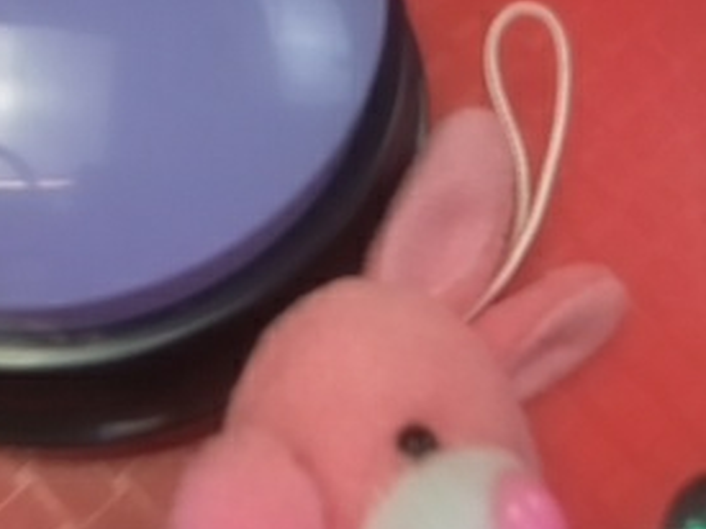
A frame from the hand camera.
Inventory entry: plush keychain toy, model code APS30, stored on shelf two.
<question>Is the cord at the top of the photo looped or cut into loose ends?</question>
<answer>Looped</answer>
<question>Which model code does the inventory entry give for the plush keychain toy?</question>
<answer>APS30</answer>
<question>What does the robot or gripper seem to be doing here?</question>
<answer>It seems to be viewing a few objects up close, but the exact task isn't clear.</answer>
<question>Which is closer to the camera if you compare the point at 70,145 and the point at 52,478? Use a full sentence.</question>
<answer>Between the point at 70,145 and the point at 52,478, the one closer to the camera is the point at 70,145.</answer>
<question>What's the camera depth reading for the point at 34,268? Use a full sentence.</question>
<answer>The z-distance from the camera to the point at 34,268 is 7.6 cm.</answer>
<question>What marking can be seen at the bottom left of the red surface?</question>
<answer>Pale crisscrossing lines</answer>
